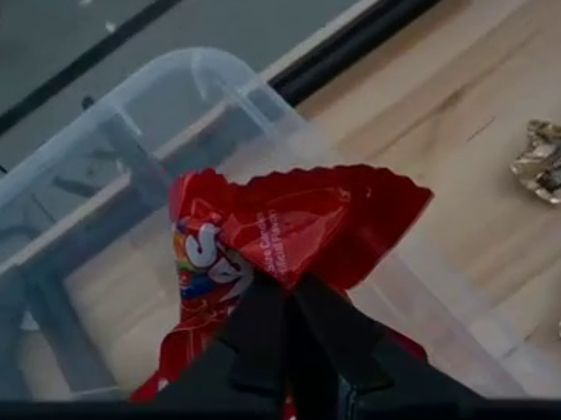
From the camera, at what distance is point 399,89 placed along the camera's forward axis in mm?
347

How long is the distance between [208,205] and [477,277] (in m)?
0.231

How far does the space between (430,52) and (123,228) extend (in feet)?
0.810

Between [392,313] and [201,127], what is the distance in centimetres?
17.6

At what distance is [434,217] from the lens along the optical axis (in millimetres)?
313

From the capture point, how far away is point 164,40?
60.11 inches

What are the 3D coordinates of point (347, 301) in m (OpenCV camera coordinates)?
(0.012, 0.016, 0.090)

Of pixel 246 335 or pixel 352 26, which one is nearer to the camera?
pixel 246 335

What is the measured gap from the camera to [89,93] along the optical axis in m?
1.501

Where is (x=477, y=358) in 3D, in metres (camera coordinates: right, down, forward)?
(0.108, 0.082, 0.284)

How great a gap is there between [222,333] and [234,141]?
0.934 ft

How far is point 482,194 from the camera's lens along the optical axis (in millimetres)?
314

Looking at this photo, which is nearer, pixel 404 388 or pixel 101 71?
pixel 404 388

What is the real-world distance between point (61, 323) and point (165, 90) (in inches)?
7.65

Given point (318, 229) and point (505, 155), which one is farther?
point (505, 155)

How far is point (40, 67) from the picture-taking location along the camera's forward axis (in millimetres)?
1572

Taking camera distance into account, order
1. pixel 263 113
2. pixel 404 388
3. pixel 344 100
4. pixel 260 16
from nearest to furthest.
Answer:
pixel 404 388 < pixel 263 113 < pixel 344 100 < pixel 260 16

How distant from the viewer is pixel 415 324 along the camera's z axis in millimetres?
295

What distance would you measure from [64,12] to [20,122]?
1.419 ft

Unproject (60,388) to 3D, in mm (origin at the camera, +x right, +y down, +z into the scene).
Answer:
(-144, 117, 309)

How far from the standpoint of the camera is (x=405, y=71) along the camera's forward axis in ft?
1.152

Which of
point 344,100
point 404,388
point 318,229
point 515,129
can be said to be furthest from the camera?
point 344,100

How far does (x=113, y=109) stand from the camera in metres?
0.198
